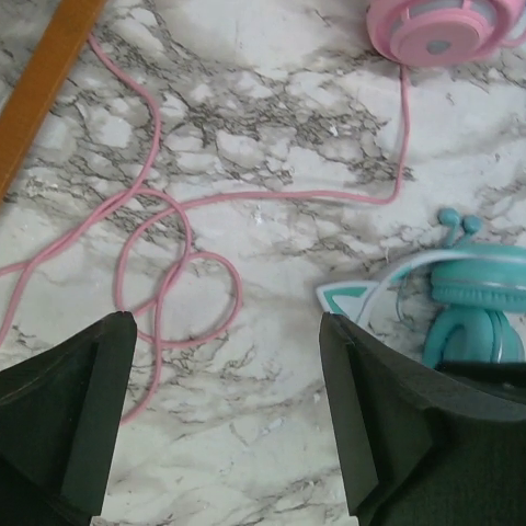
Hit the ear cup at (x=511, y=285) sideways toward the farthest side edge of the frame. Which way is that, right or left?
Left.

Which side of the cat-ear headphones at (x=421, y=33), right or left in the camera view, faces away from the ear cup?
Left.

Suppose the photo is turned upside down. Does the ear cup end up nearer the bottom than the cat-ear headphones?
No.

